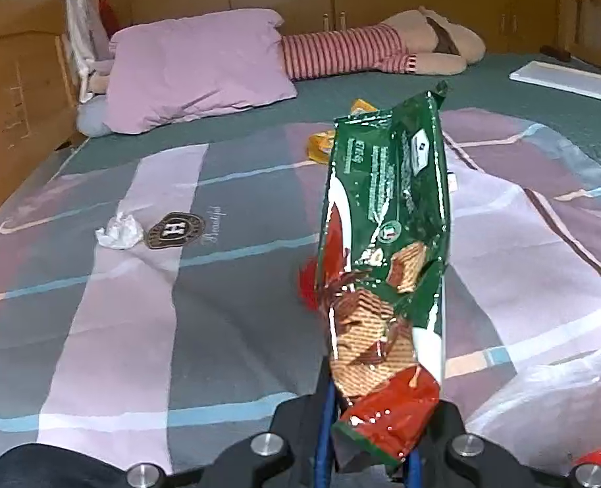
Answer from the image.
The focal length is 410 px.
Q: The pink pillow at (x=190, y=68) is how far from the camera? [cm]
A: 94.6 cm
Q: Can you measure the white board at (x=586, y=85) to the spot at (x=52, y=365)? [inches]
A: 55.9 in
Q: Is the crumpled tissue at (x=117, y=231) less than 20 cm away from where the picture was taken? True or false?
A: false
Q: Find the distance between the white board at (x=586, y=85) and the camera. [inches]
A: 37.6 in
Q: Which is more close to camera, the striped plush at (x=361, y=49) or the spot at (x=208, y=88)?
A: the spot at (x=208, y=88)
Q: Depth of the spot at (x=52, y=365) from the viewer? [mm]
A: 333 mm
